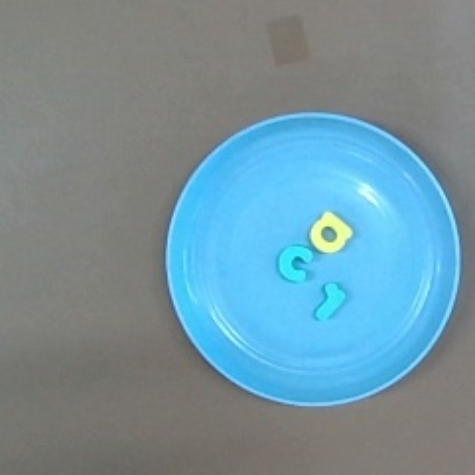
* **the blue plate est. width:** 19.6 centimeters
